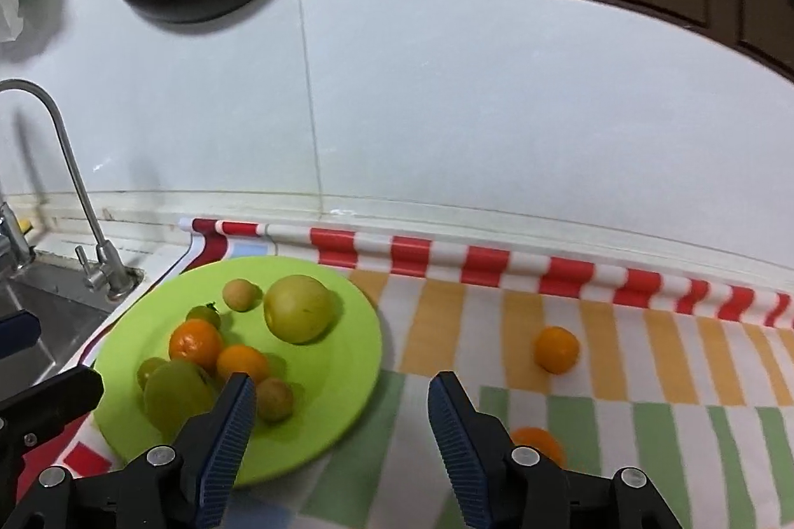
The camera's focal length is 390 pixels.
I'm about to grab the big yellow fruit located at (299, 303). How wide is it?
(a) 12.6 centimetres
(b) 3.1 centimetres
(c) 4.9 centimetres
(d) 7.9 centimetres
c
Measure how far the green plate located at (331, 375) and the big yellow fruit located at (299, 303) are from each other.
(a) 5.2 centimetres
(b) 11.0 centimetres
a
